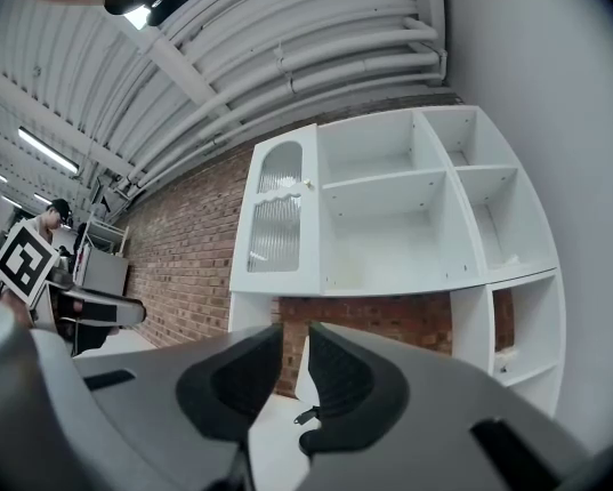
Along the camera's viewing axis, the spot at (371, 246) is 26.4 inches out.
Along the camera's viewing axis, the spot at (144, 279) is 54.1 inches out.
Along the camera's viewing axis, the spot at (298, 162) is 23.0 inches out.
Along the camera's viewing axis, the spot at (305, 196) is 20.6 inches out.
Along the camera's viewing axis, the spot at (252, 303) is 24.2 inches out.
Along the camera's viewing axis, the spot at (303, 93) is 38.5 inches out.
